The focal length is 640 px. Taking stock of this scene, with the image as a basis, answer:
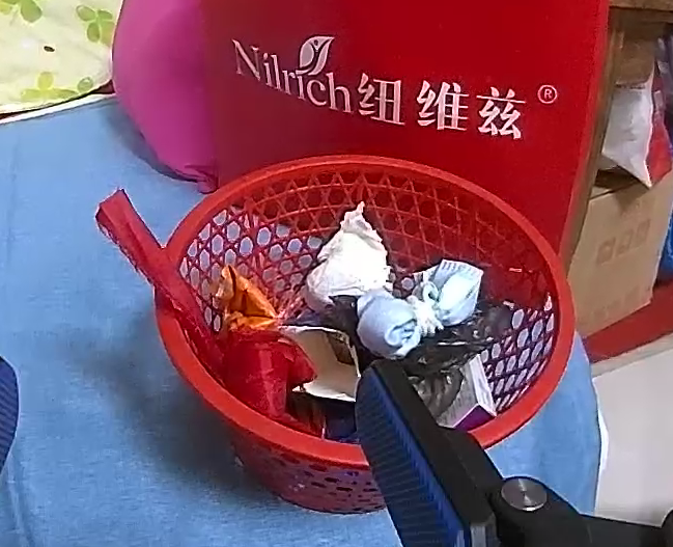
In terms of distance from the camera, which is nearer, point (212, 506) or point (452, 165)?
point (212, 506)

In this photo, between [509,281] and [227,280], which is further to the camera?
[509,281]

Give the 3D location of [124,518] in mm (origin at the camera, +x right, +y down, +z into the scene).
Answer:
(-125, 159, 369)

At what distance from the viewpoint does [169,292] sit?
323mm

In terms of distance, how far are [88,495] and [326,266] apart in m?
0.216

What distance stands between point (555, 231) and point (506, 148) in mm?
85

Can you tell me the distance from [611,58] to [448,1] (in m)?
0.393

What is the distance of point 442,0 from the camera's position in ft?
1.296

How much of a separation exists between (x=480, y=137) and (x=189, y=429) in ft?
0.963

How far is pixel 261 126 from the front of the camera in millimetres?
555

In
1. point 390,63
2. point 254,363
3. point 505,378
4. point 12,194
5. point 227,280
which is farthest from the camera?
point 12,194

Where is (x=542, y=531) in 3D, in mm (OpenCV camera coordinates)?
(30, 36, 81)

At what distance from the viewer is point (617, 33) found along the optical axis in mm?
661

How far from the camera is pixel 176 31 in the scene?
0.631 m

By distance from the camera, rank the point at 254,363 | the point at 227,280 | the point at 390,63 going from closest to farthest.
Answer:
the point at 254,363 → the point at 227,280 → the point at 390,63

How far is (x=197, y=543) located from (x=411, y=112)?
32.9cm

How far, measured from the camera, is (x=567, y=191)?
18.40 inches

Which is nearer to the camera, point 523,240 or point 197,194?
point 523,240

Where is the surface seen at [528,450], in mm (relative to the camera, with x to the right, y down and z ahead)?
(148, 133, 453)

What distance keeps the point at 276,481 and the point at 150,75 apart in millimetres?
490

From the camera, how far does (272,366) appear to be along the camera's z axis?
0.298 m

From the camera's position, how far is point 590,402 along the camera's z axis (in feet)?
1.634

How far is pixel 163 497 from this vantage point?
0.385 metres
